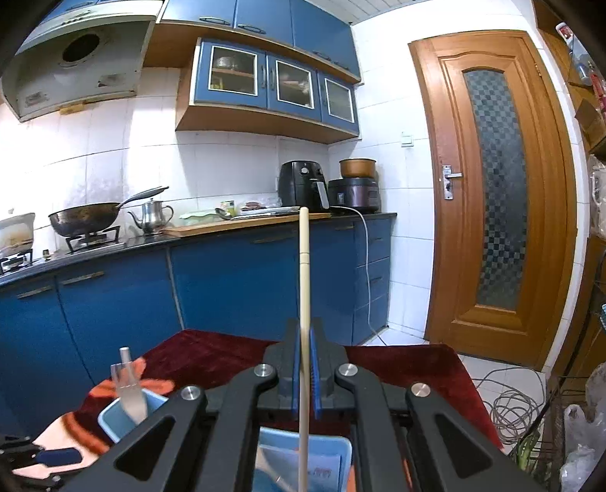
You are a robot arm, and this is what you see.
Seen from the camera, pixel <211, 203> lies at a depth of one hundred sixteen centimetres.
The estimated distance from the counter seen at <239, 223> to the brown wooden door seen at <494, 188> is one hundred sixteen centimetres.
Checking the counter seen at <239, 223> against pixel <142, 292>, the farther from the camera turns out to be the counter seen at <239, 223>.
Ranking the brown wooden door seen at <494, 188> and pixel <251, 221> by depth, the farther comes out as the brown wooden door seen at <494, 188>.
